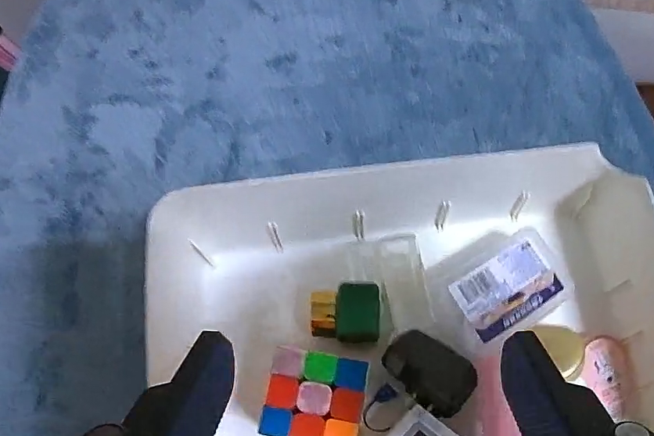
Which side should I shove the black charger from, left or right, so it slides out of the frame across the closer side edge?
left
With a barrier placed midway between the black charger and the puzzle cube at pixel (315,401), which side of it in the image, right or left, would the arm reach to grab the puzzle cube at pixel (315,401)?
left
